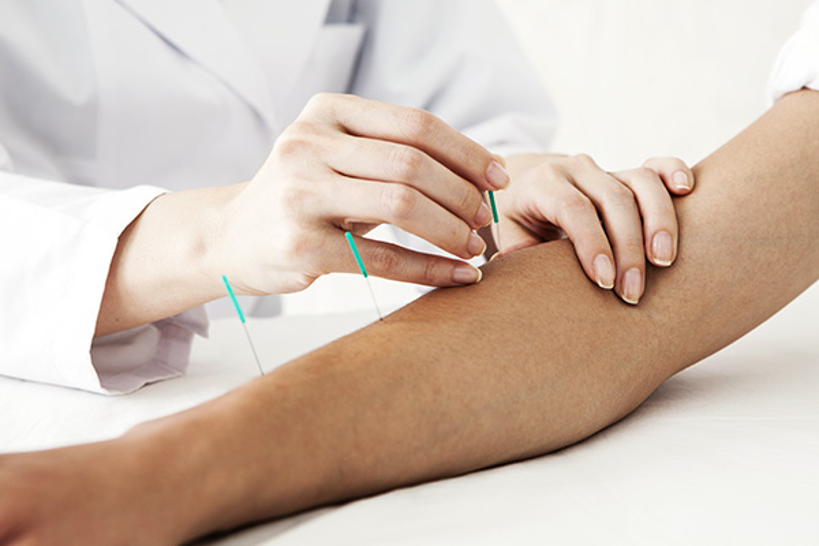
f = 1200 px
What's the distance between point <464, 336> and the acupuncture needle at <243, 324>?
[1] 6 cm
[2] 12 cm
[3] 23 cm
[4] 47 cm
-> [2]
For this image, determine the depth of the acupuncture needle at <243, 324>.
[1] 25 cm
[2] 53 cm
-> [2]
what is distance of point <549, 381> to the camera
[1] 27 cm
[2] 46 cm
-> [2]
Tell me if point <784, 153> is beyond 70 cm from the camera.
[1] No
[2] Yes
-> [1]
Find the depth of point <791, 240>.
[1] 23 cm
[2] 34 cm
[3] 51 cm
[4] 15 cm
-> [3]
